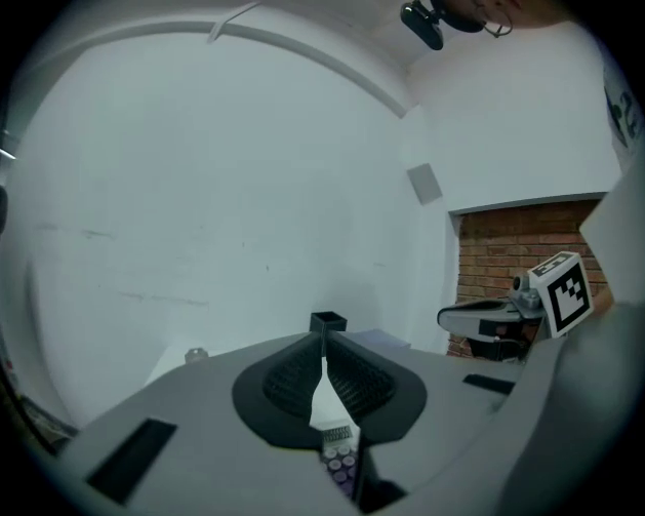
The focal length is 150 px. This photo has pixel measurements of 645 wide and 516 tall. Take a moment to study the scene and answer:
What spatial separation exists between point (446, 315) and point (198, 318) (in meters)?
0.562

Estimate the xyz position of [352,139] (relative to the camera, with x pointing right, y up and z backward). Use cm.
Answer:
(13.8, 55.9, -61.4)

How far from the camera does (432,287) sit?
0.785 m

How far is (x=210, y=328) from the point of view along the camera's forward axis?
0.373 metres

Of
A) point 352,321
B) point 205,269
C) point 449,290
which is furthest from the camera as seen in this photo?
point 449,290

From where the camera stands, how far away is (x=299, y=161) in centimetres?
49.7

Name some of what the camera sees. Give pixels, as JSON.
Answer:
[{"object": "calculator", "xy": [339, 463]}]

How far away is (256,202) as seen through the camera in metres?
0.435

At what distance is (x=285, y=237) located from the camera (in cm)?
48.1

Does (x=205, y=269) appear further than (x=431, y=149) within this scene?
No

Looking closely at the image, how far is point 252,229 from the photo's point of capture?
433 millimetres

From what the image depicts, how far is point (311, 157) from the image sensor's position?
51.7cm

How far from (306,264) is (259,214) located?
215mm

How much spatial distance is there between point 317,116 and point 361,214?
0.474m

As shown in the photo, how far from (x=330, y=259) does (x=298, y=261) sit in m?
0.122

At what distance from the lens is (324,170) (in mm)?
546

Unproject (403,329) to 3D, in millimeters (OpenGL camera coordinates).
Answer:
(481, -429, -811)

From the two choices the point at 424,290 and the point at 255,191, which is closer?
the point at 255,191
